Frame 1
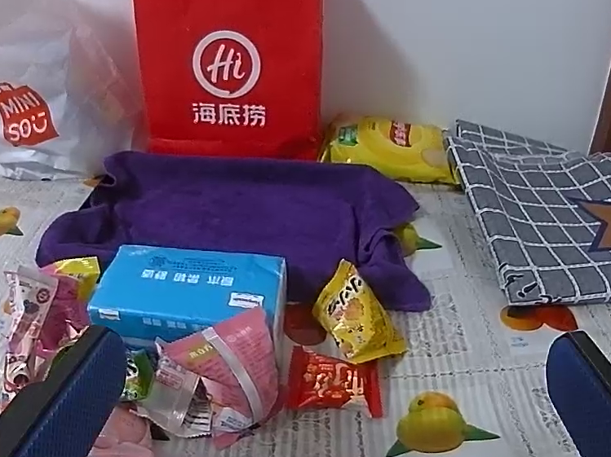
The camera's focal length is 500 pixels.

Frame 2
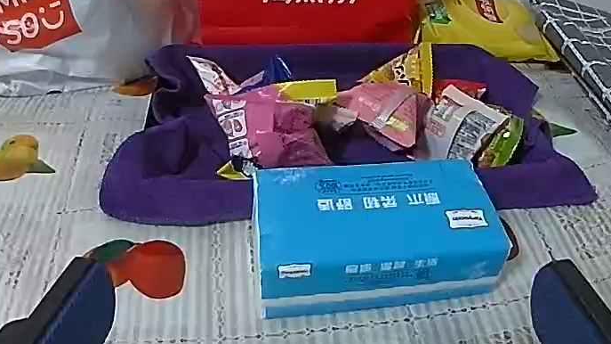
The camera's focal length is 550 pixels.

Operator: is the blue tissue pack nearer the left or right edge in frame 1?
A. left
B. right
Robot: A.
